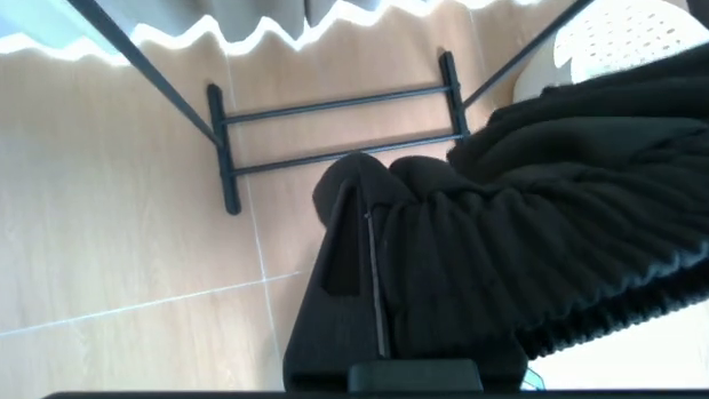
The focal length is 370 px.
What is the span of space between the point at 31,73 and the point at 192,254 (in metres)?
0.737

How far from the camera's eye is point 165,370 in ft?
3.468

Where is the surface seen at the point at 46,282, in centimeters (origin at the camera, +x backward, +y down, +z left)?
(-105.5, 23.7, 87.3)

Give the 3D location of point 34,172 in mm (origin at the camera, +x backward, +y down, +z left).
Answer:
(-1093, -80, 938)

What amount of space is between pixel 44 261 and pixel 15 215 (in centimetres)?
15.8

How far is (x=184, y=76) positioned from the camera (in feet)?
3.833

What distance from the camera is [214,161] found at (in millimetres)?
1153

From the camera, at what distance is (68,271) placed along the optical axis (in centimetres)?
106.5

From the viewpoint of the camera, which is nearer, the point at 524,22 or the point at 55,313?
the point at 55,313

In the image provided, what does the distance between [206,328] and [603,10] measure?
1439 mm

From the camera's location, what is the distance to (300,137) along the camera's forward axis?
1.187m

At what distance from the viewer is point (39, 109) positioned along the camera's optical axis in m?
1.117

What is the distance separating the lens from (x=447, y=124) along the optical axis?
124.0 centimetres

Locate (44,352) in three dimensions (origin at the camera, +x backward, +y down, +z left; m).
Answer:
(-1.028, 0.424, 0.856)

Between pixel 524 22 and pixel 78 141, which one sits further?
pixel 524 22

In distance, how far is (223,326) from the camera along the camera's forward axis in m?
1.095

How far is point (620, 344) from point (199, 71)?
1617mm

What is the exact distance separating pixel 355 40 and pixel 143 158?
762 millimetres

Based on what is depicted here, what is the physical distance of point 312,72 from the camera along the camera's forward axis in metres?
1.211

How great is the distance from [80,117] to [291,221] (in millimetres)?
708

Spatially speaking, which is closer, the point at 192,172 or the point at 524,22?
the point at 192,172
